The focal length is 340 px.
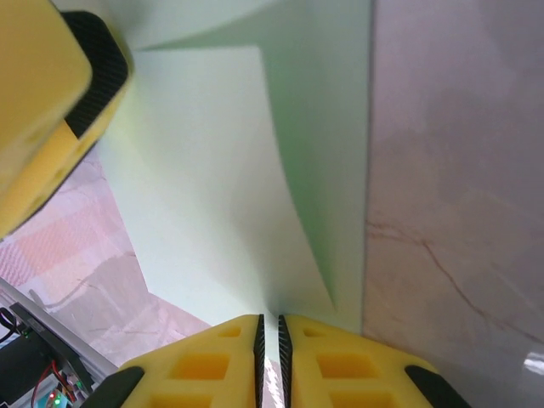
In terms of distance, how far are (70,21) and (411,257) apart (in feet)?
0.279

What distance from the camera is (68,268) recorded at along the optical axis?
210 mm

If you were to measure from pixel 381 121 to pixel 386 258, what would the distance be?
2.6cm

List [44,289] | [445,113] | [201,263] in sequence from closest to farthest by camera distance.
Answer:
[445,113] < [201,263] < [44,289]

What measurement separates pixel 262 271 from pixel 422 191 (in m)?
0.049

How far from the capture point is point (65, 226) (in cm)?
17.4

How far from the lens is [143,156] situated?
0.098m

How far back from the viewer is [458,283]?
5.7cm

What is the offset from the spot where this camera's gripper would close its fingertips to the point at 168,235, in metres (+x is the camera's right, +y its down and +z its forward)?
(-0.034, -0.025, 0.017)

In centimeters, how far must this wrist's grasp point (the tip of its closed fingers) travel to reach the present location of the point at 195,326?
5.1

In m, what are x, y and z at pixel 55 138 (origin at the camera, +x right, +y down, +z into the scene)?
(-0.049, -0.015, 0.077)

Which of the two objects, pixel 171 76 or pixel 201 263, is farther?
pixel 201 263

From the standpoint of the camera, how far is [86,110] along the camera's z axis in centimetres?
7.8

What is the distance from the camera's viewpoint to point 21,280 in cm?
35.7

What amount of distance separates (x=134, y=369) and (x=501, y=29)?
0.252ft

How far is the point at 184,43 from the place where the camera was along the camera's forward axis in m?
0.068

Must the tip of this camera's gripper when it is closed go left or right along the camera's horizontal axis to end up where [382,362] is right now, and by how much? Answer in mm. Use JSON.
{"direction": "right", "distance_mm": 21}

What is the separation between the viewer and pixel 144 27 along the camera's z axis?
7.3cm

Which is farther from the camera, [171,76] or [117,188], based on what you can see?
[117,188]

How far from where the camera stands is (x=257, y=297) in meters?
0.096

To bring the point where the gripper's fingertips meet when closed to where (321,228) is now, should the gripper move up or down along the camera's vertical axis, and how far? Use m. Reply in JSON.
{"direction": "up", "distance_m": 0.030}

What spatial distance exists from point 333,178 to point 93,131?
0.065 m

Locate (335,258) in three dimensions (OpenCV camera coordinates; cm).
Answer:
(1.4, 1.1, 7.1)

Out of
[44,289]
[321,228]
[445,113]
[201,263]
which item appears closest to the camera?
[445,113]

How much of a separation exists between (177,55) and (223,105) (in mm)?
15

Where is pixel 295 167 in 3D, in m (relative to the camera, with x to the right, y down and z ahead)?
(0.005, -0.007, 0.066)
